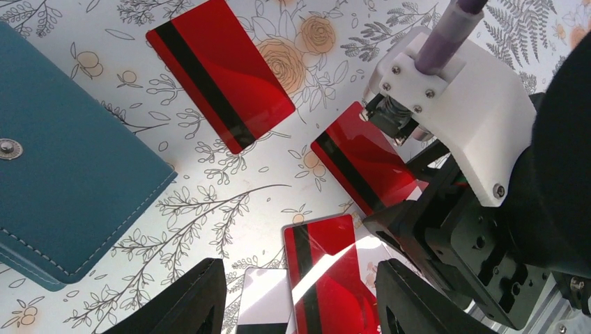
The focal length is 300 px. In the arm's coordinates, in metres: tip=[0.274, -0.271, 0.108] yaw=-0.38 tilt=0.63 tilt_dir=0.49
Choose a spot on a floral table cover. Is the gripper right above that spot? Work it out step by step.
Floral table cover: at (239, 195)
Spot straight below the gripper: (234, 226)
Error right in the image ≈ 0.003 m
Error up in the image ≈ 0.019 m
Image right, in the arm's axes = (cos(yaw), sin(yaw)) = (cos(-0.38), sin(-0.38)) = (0.929, -0.371)
Image up, in the arm's axes = (-sin(yaw), cos(yaw)) = (0.371, 0.929)
Move = error right × image right + error up × image up = 0.003 × (0.929, -0.371) + 0.019 × (0.371, 0.929) = (0.010, 0.017) m
Target = tip + move = (0.274, -0.271) + (0.010, 0.017) = (0.284, -0.254) m
Length of the move = √(0.010² + 0.017²) = 0.01972 m
Lined up (within 0.02 m)? 0.01972 < 0.02, so yes
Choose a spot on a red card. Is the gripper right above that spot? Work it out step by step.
Red card: at (202, 43)
Spot straight below the gripper: (234, 226)
Error right in the image ≈ -0.019 m
Error up in the image ≈ 0.112 m
Image right, in the arm's axes = (cos(yaw), sin(yaw)) = (cos(-0.38), sin(-0.38)) = (0.929, -0.371)
Image up, in the arm's axes = (-sin(yaw), cos(yaw)) = (0.371, 0.929)
Move = error right × image right + error up × image up = -0.019 × (0.929, -0.371) + 0.112 × (0.371, 0.929) = (0.024, 0.111) m
Target = tip + move = (0.274, -0.271) + (0.024, 0.111) = (0.298, -0.160) m
Length of the move = √(0.024² + 0.111²) = 0.114 m
Lined up (within 0.02 m)? 0.114 ≥ 0.02, so no
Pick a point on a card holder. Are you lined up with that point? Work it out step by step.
Card holder: at (85, 177)
Spot straight below the gripper: (234, 226)
Error right in the image ≈ -0.072 m
Error up in the image ≈ 0.032 m
Image right, in the arm's axes = (cos(yaw), sin(yaw)) = (cos(-0.38), sin(-0.38)) = (0.929, -0.371)
Image up, in the arm's axes = (-sin(yaw), cos(yaw)) = (0.371, 0.929)
Move = error right × image right + error up × image up = -0.072 × (0.929, -0.371) + 0.032 × (0.371, 0.929) = (-0.055, 0.056) m
Target = tip + move = (0.274, -0.271) + (-0.055, 0.056) = (0.219, -0.215) m
Length of the move = √((-0.055)² + 0.056²) = 0.078 m
Lined up (within 0.02 m)? 0.078 ≥ 0.02, so no
